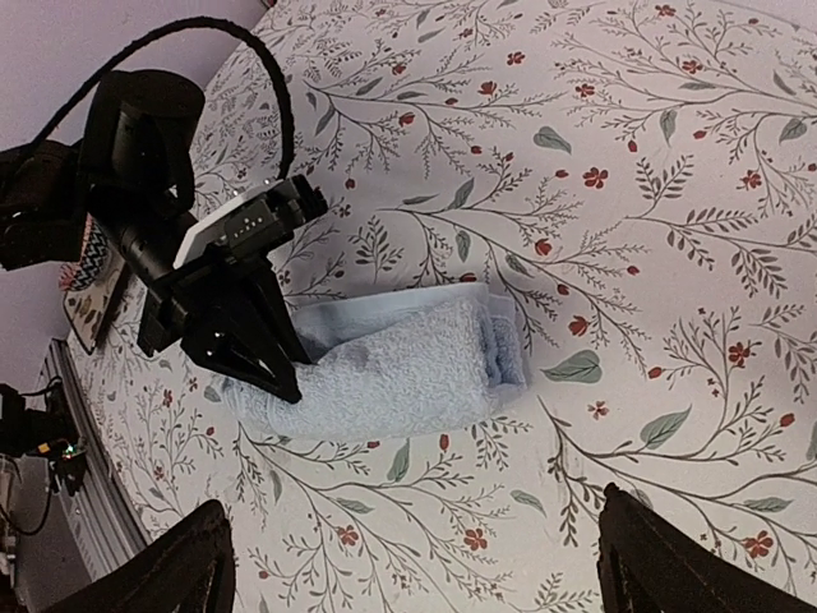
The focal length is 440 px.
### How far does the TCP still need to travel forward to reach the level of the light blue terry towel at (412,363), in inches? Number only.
5.0

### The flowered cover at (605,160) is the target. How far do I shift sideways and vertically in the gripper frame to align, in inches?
5.1 right; 2.5 up

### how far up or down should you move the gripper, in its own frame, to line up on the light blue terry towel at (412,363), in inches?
1.4 down

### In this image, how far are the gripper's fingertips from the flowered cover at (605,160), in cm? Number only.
25.7

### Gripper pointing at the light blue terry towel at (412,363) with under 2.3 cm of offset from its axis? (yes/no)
no

